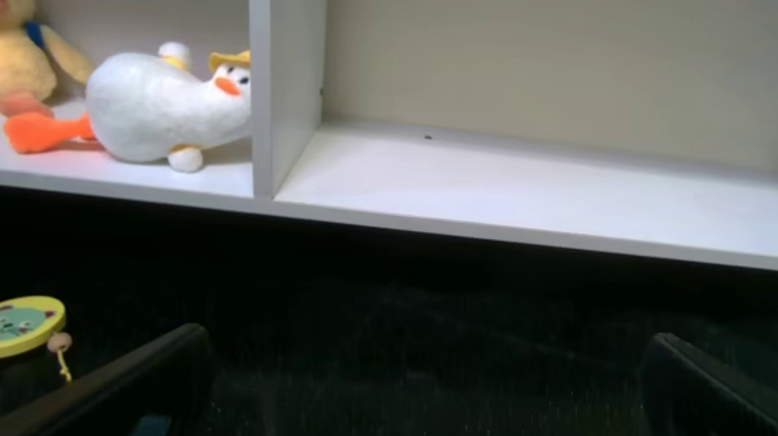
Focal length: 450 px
Compute the lateral displacement of the small yellow rattle drum toy near (26, 318) from the center of the fingertips.
25.7 cm left
If we only count the gripper's forward direction, how far is the small yellow rattle drum toy near (26, 318) from the fingertips?
about 13.6 cm
Looking at the gripper, is the white duck plush near (161, 113) off to its left or its right?
left
Ignoring left-right and up-down, how far ahead of the fingers along the gripper's axis is the white duck plush near (161, 113)?
about 21.0 cm
